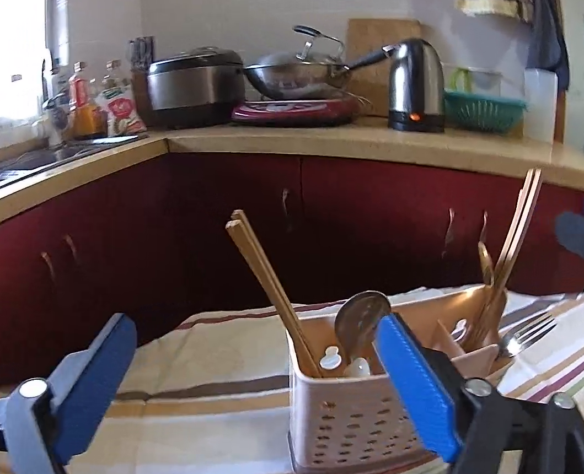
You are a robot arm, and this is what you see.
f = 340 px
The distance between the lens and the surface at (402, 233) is six hundred ninety millimetres.
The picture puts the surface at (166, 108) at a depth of eight hundred ninety-one millimetres.
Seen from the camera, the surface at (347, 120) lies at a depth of eight hundred seventy-four millimetres.
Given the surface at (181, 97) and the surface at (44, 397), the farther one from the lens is the surface at (181, 97).
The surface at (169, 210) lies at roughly eight hundred fifty-three millimetres from the camera.
